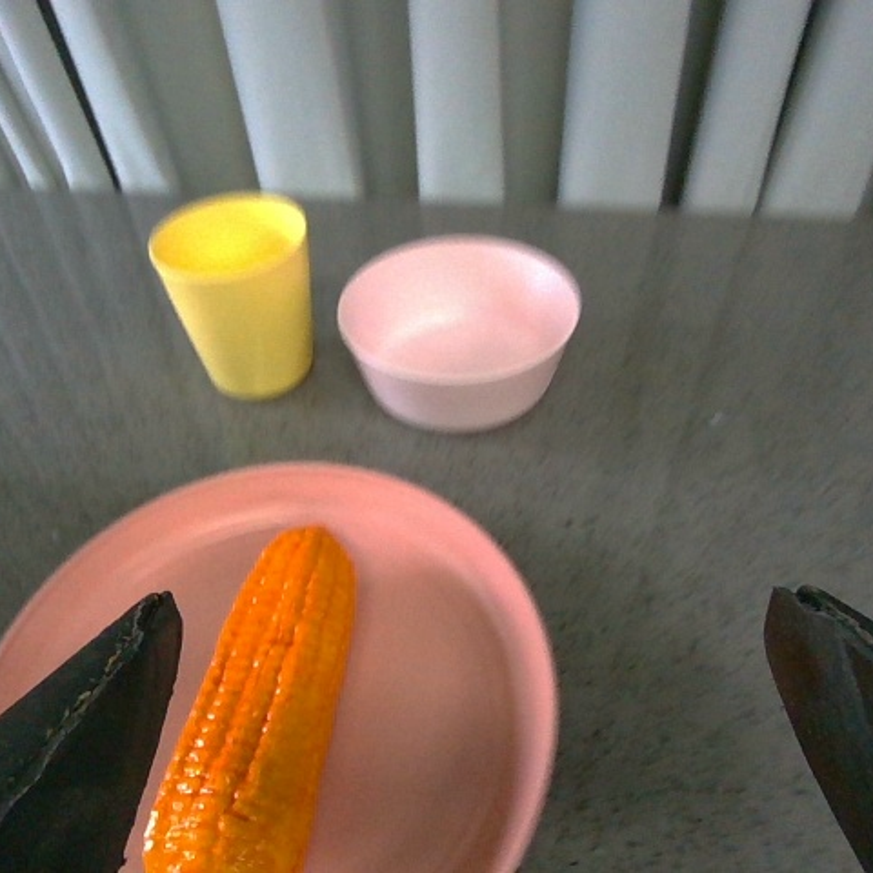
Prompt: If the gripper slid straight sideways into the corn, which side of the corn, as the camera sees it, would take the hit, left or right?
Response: Right

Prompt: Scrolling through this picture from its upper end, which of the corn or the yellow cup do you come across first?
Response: The yellow cup

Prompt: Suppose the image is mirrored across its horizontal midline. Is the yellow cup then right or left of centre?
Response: Left

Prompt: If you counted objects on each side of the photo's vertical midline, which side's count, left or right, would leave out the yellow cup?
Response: Right

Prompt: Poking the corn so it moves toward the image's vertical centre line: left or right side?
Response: Left

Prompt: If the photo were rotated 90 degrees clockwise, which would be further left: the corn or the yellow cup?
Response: The corn

